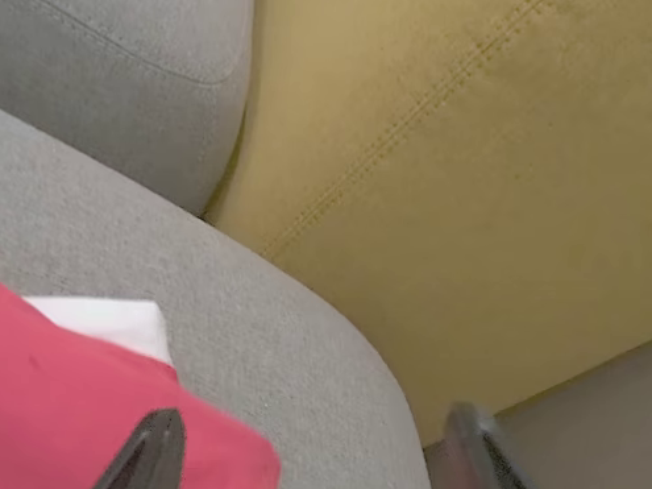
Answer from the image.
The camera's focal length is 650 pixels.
> camera to the surface at <41, 276> distance pls
(A) 24 cm (B) 15 cm
A
> camera to the surface at <228, 359> distance pls
(A) 14 cm (B) 29 cm
B
> camera to the surface at <488, 121> distance pls
(A) 26 cm (B) 53 cm (C) 77 cm (D) 37 cm
D
> camera to the surface at <597, 351> distance pls
(A) 19 cm (B) 48 cm (C) 78 cm (D) 30 cm
B
> camera to the surface at <545, 73> distance pls
(A) 35 cm (B) 17 cm
A
